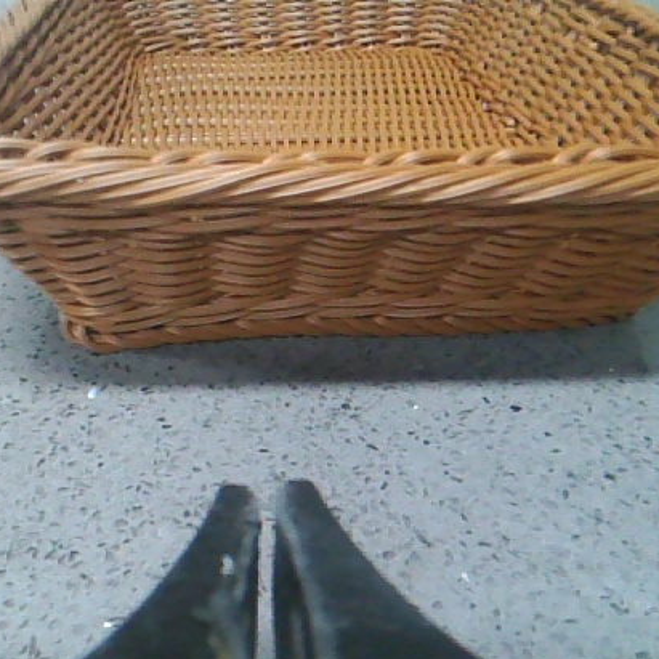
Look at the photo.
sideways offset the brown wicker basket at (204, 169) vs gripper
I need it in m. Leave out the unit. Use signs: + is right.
-0.01

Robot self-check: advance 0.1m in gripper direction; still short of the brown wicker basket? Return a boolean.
False

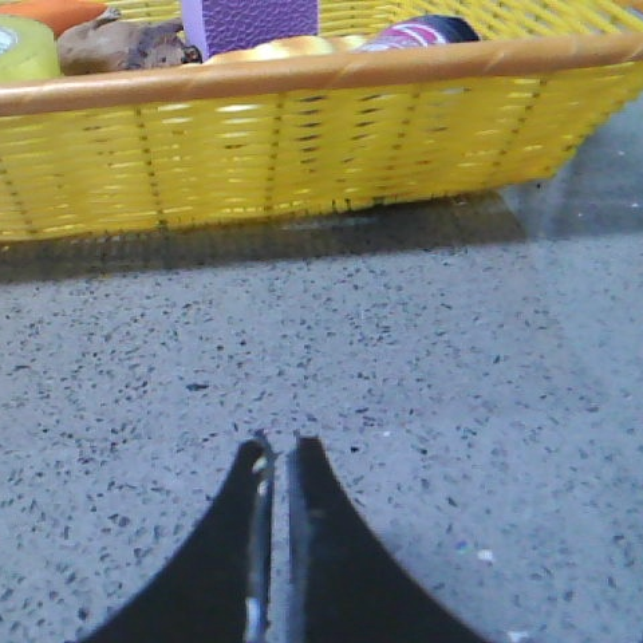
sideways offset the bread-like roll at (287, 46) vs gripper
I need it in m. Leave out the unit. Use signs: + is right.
0.01

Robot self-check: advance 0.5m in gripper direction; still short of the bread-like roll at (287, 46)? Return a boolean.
False

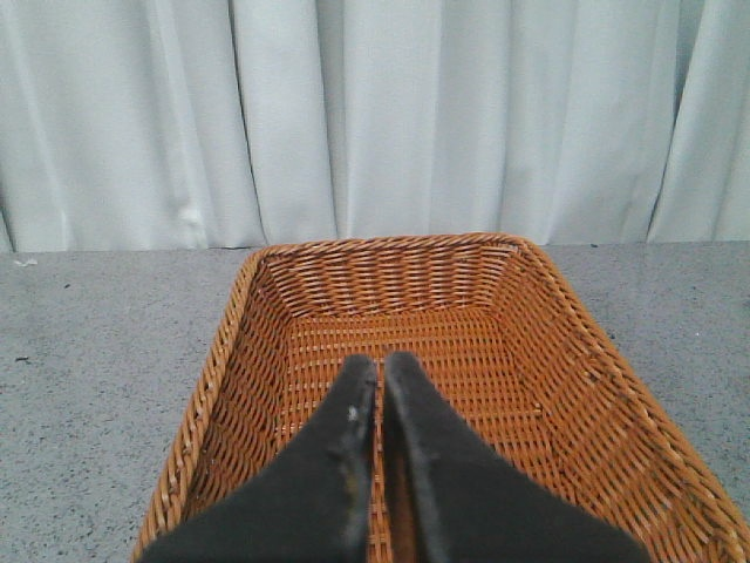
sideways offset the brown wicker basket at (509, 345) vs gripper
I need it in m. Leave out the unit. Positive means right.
0.11

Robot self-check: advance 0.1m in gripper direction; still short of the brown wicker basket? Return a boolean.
True

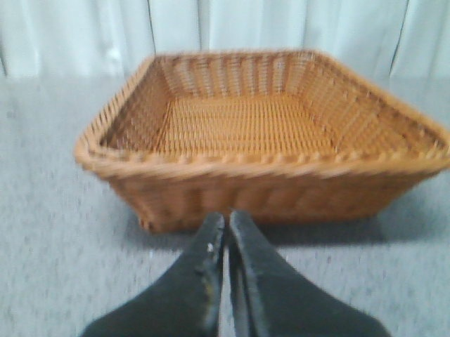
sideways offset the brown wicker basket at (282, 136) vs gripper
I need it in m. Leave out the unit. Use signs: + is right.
0.06

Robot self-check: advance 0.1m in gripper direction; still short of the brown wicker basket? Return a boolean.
True

